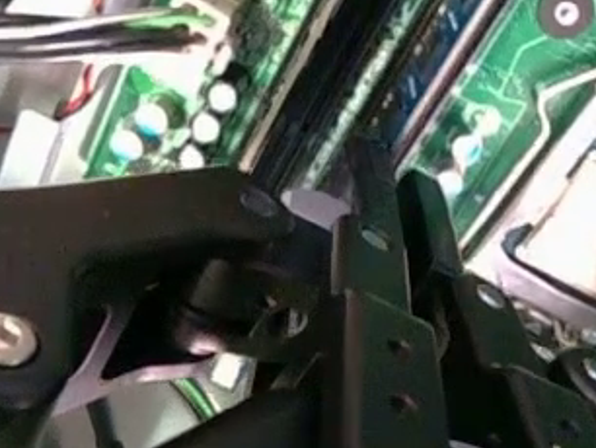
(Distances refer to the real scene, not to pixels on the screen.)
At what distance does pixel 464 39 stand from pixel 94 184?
98 mm

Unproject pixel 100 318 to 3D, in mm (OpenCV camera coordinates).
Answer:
(-25, 12, 100)

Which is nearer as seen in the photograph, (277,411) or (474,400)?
(277,411)

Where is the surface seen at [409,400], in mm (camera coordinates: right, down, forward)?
(13, 20, 86)

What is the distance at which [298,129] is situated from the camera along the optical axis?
18.0 cm

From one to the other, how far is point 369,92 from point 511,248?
5.2cm

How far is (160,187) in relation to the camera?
0.11m

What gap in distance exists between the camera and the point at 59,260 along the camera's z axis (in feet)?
0.29

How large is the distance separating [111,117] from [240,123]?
0.04 m

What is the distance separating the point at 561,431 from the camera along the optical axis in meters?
0.09

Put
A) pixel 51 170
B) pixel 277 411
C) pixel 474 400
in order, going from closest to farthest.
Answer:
pixel 277 411, pixel 474 400, pixel 51 170

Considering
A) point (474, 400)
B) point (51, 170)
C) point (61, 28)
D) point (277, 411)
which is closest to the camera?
point (277, 411)

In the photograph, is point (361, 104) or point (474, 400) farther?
point (361, 104)

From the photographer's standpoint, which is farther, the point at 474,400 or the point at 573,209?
the point at 573,209

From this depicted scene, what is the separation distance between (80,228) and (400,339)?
1.63 inches

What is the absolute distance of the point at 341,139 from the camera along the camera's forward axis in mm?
182

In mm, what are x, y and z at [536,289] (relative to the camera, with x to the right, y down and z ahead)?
(60, 17, 192)

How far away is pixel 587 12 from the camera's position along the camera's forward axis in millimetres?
164

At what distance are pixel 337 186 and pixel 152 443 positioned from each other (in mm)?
123

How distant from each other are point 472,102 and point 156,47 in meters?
0.07

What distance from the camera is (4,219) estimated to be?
90mm

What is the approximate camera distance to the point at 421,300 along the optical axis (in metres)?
0.13

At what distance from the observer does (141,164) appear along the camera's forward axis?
195 mm
